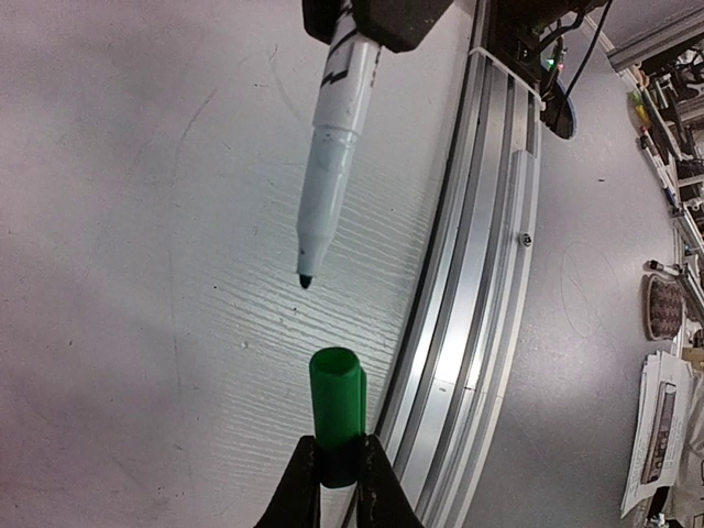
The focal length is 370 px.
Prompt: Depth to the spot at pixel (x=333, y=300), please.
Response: roughly 21.5 centimeters

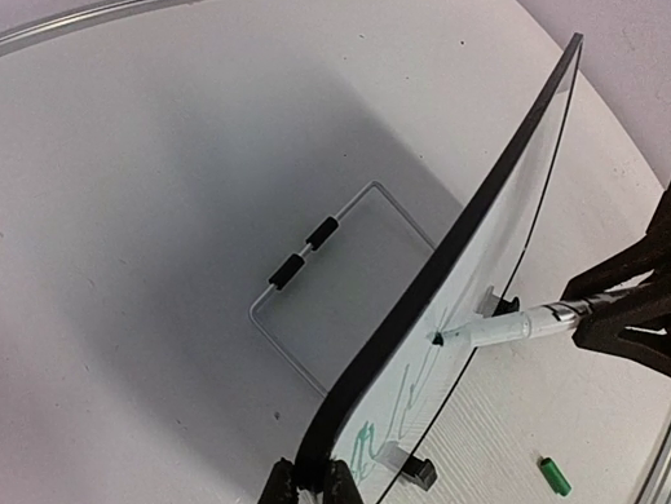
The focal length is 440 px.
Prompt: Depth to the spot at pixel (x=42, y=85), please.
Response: roughly 29.0 centimeters

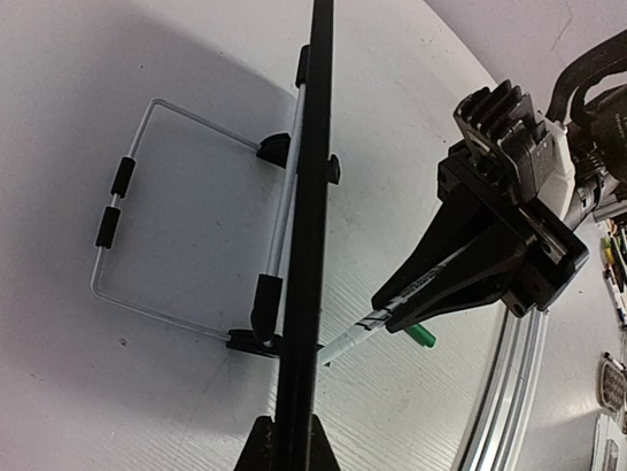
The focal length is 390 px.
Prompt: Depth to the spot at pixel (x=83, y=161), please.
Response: roughly 23.5 centimeters

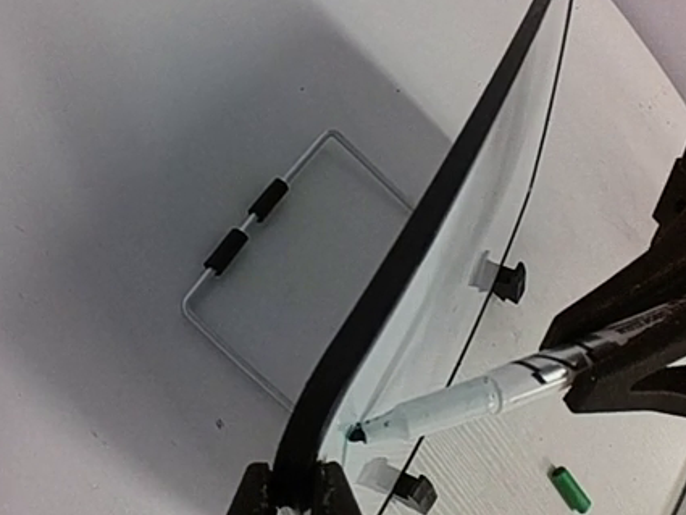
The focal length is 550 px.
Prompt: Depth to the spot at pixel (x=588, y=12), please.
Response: roughly 62.0 centimeters

